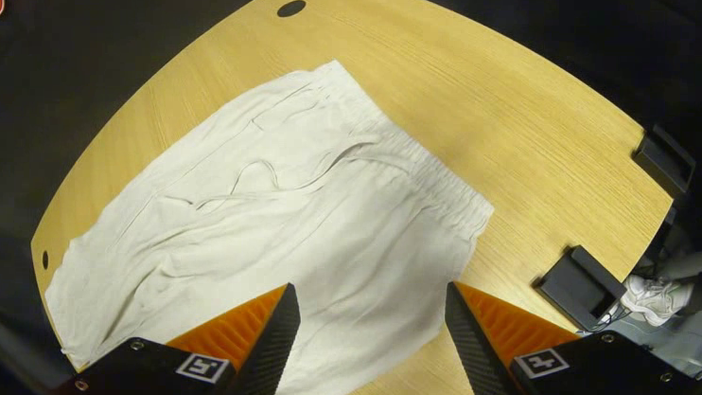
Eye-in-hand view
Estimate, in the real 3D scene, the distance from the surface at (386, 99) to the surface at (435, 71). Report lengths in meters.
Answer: Around 0.071m.
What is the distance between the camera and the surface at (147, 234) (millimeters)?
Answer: Maybe 312mm.
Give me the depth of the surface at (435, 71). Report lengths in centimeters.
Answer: The surface at (435, 71) sits about 30.4cm away.
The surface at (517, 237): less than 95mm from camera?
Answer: no
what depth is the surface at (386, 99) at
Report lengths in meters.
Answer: It's roughly 0.307m from the lens.
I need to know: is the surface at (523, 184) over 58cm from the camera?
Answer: no
